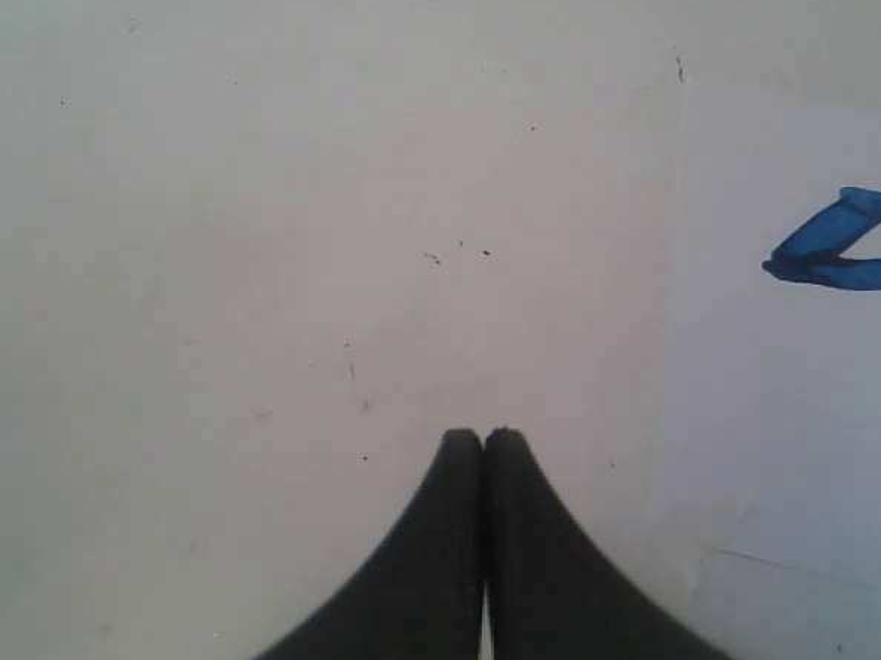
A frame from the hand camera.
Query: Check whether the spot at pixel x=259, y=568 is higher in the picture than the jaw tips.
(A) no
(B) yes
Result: A
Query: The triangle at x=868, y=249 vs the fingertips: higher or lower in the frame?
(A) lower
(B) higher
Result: B
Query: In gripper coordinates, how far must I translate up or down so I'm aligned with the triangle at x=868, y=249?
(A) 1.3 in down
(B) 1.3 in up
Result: A
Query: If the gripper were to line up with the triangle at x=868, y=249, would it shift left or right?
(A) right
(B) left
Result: A
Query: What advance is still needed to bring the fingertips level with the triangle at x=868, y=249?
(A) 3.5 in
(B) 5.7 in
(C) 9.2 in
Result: C
